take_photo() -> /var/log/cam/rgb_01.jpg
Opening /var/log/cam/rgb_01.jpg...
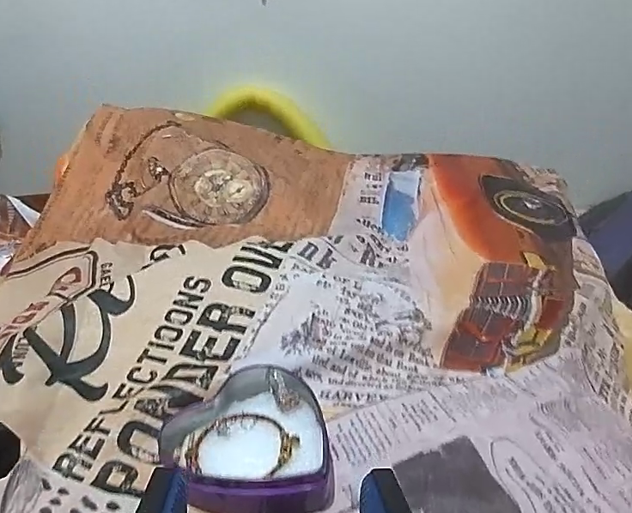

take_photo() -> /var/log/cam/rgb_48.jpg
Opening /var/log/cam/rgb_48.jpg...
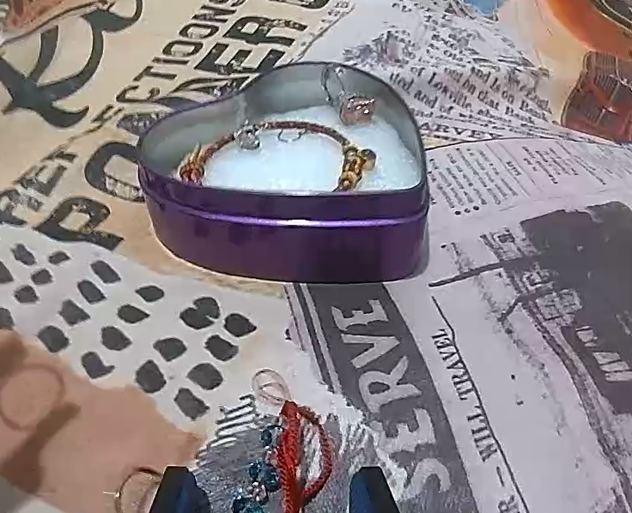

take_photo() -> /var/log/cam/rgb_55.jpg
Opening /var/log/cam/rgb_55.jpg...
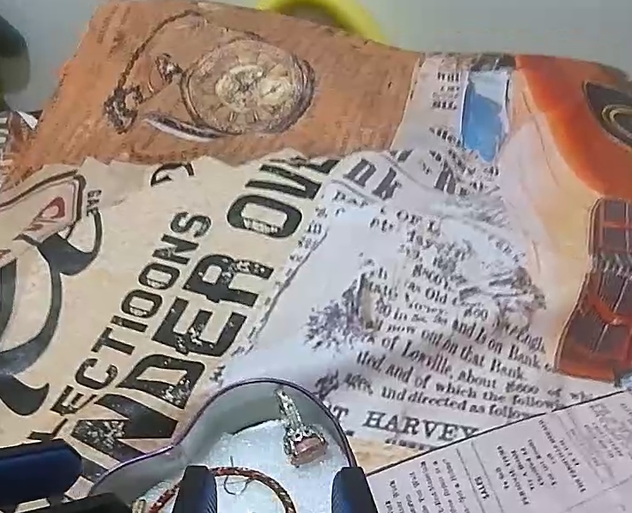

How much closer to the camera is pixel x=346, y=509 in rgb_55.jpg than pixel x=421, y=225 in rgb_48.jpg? 2.5in.
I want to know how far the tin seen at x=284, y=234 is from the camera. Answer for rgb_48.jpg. Around 6.3in.
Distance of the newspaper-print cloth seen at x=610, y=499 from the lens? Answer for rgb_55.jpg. Around 6.6in.
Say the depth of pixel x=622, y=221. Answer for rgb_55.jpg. Around 14.9in.
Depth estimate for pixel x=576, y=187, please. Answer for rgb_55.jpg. Around 16.8in.
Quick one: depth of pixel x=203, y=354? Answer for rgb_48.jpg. Around 5.8in.
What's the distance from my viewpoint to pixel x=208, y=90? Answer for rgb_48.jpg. Around 9.4in.
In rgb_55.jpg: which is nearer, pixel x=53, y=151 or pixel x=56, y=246 Pixel x=56, y=246.
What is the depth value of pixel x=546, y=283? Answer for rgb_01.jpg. Around 21.7in.
